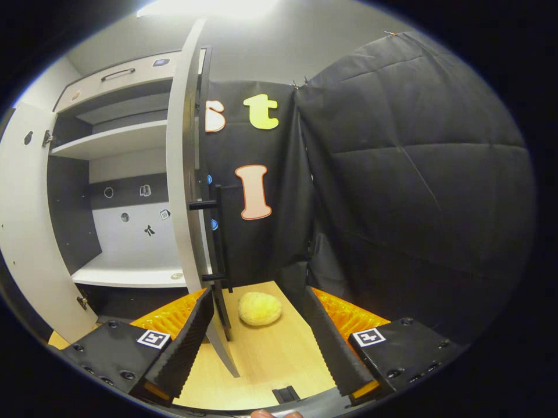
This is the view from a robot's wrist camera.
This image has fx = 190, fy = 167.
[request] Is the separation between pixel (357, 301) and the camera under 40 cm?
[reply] no
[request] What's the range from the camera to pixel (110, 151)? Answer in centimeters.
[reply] The depth is 34.8 cm.
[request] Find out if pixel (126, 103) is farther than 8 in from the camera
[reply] yes
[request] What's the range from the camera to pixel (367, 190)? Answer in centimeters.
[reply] Estimated at 63.0 cm.
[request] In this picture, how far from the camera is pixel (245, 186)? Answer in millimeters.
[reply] Close to 888 mm.
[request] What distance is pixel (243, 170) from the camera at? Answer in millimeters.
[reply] The camera is 879 mm from pixel (243, 170).
